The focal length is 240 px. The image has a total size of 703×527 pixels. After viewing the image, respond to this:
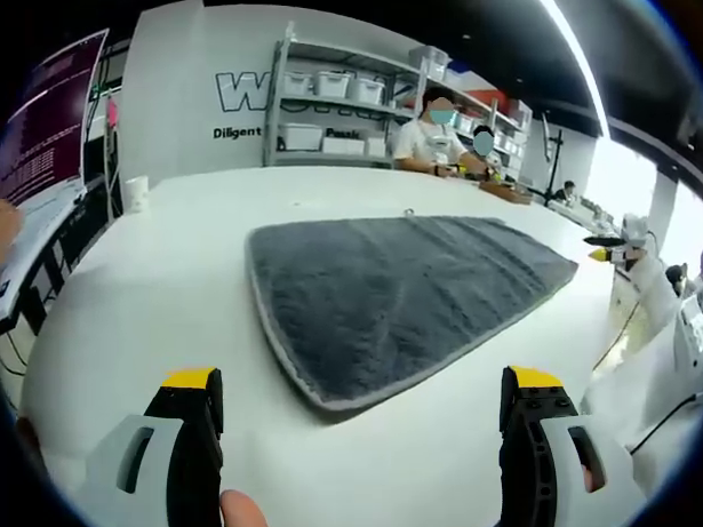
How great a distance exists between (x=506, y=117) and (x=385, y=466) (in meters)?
5.47

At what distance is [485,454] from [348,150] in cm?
267.6

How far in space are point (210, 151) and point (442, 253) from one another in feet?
8.62

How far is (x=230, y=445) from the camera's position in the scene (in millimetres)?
111

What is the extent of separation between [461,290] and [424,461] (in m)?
0.22

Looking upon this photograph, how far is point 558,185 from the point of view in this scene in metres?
3.73

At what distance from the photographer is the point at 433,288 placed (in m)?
0.29

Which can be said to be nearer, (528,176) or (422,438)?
(422,438)

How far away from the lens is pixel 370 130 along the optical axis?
270.2cm

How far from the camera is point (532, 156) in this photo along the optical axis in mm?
4193

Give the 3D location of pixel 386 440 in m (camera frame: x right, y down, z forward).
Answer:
(0.023, 0.121, 0.132)

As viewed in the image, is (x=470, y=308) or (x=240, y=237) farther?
(x=240, y=237)

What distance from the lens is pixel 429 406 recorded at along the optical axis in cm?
15.7

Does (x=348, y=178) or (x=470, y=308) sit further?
(x=348, y=178)

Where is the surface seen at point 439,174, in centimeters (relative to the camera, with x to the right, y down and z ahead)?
(54.3, -55.6, 136.5)

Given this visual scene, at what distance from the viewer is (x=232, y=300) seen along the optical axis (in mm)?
238

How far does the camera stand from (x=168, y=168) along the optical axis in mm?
1858

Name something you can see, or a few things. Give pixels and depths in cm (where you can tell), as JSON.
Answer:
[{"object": "white cup", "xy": [136, 193]}, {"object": "white table", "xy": [160, 300], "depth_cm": 21.5}, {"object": "dark grey towel", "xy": [406, 294], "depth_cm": 27.2}]
